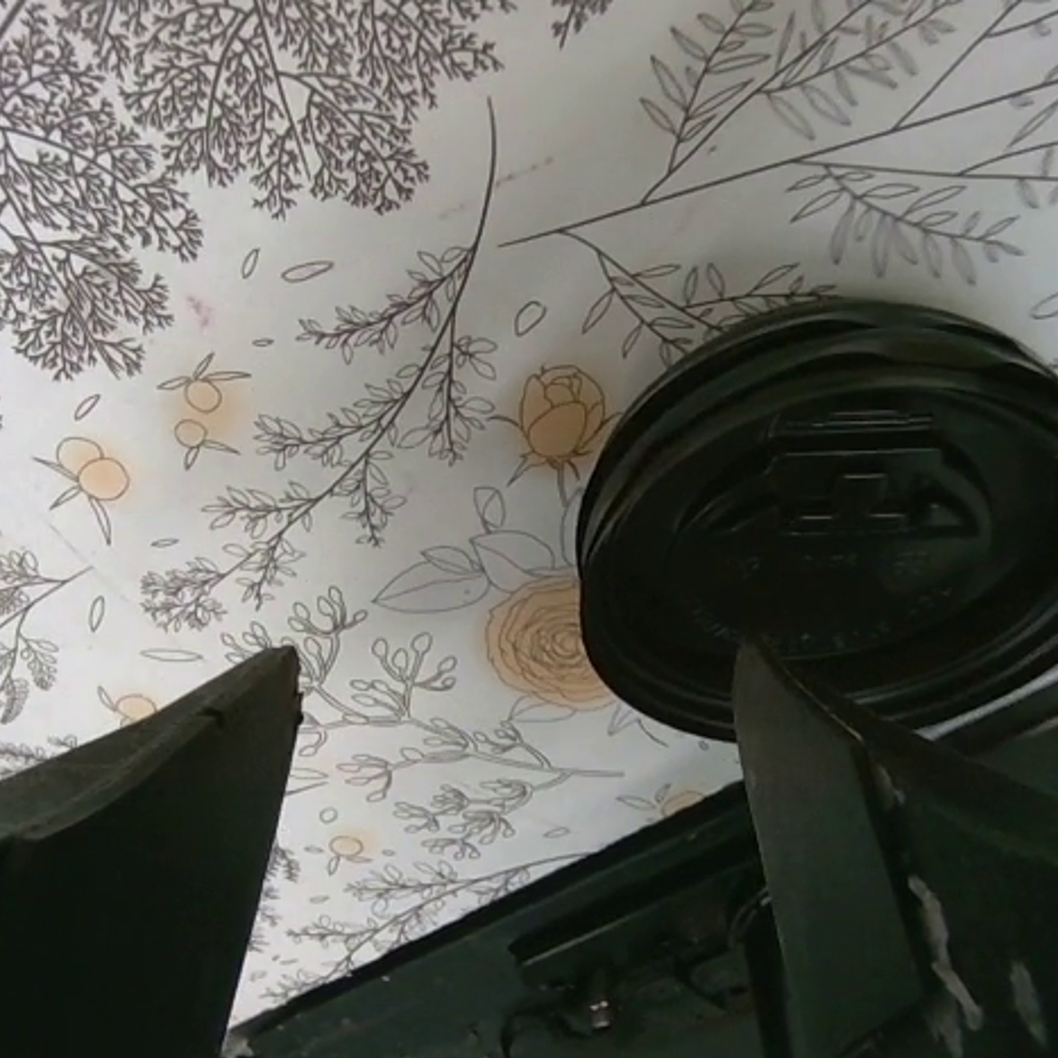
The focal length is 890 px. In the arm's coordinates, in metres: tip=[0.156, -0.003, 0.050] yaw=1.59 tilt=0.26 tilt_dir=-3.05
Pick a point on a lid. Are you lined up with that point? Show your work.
Lid: at (864, 485)
Going straight down, the gripper lands at: (522, 530)
Offset right in the image: about 0.057 m
Offset up in the image: about 0.027 m
Image right, in the arm's axes = (cos(yaw), sin(yaw)) = (cos(1.59), sin(1.59)) = (-0.019, 1.000)
Image up, in the arm's axes = (-sin(yaw), cos(yaw)) = (-1.000, -0.019)
Move = offset right * image right + offset up * image up = 0.057 * (-0.019, 1.000) + 0.027 * (-1.000, -0.019) = (-0.028, 0.056) m
Target = tip + move = (0.156, -0.003) + (-0.028, 0.056) = (0.128, 0.053) m
Length of the move = sqrt((-0.028)^2 + 0.056^2) = 0.063 m
Lined up (within 0.02 m)? 0.063 >= 0.02, so no
